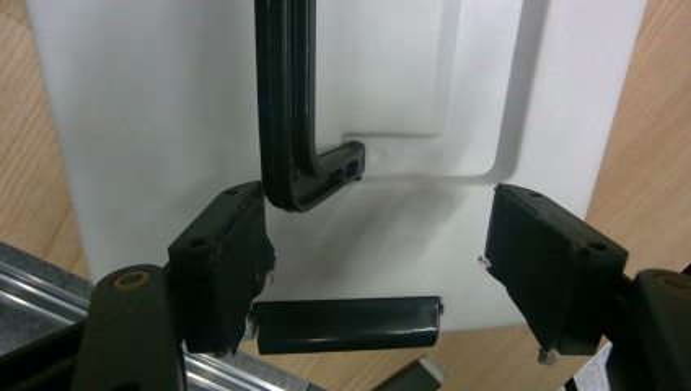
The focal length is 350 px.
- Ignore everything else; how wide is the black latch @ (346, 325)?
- 2.0 cm.
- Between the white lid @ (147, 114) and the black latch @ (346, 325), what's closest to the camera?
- The white lid.
